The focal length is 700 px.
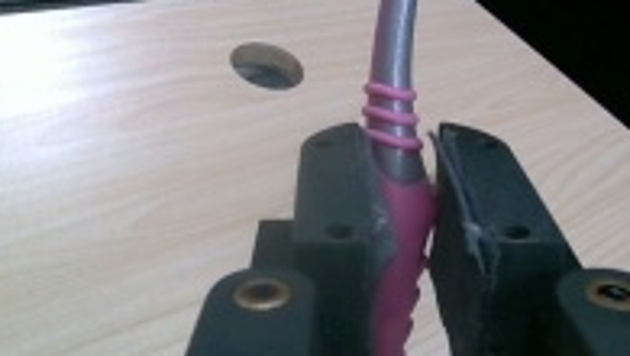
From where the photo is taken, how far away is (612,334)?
0.211ft

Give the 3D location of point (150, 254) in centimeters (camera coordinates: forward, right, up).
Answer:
(32.5, -7.5, -3.4)

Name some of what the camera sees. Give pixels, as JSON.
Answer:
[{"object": "toothbrush", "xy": [405, 72]}]

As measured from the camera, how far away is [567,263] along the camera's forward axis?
0.077 m

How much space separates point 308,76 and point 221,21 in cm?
7.4

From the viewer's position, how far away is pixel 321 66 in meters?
0.467

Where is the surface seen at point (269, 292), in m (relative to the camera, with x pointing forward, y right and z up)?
(0.073, -0.005, -0.012)

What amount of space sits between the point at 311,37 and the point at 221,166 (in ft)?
0.502

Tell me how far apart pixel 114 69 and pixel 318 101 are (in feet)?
0.405

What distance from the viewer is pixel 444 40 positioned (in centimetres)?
53.8

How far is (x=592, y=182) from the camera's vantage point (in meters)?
0.461

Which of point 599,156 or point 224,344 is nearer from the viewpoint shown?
point 224,344

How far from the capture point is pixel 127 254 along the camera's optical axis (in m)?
0.322

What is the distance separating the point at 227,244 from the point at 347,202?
0.861ft

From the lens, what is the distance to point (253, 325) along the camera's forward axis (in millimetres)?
67

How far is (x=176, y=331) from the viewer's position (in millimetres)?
301

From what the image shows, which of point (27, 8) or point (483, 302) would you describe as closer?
point (483, 302)

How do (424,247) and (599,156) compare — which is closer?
(424,247)
